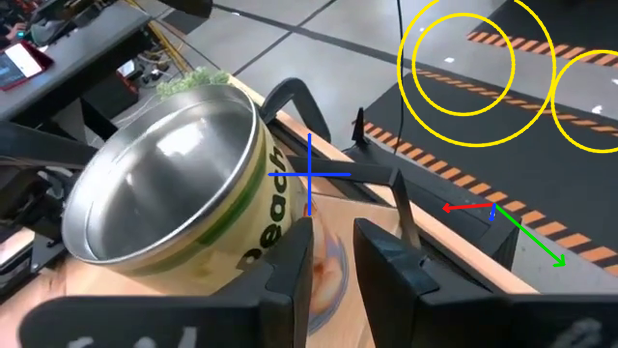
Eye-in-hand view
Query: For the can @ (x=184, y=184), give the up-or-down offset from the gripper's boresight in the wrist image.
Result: About 0.7 inches up.
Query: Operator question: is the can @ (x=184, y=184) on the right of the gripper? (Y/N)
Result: N
